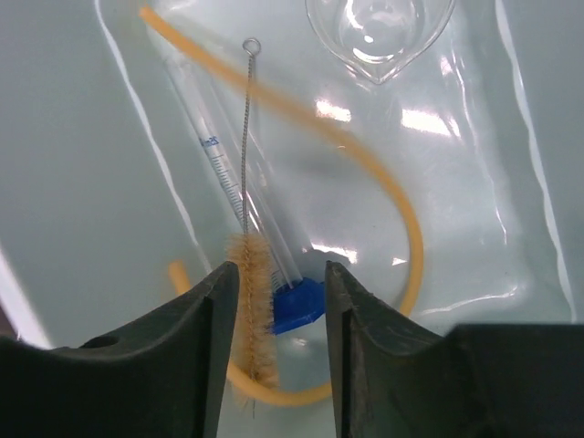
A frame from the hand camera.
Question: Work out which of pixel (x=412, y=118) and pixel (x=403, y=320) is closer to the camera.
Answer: Pixel (x=403, y=320).

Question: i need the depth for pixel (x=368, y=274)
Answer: 249 mm.

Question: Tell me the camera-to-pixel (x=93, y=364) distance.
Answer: 44 mm.

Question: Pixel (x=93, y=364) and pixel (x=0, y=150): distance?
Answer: 127 mm.

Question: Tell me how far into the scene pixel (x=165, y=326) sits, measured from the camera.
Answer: 84 mm.

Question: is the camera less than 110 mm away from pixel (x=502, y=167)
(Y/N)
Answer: N.

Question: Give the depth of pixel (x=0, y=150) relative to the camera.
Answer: 137 mm.

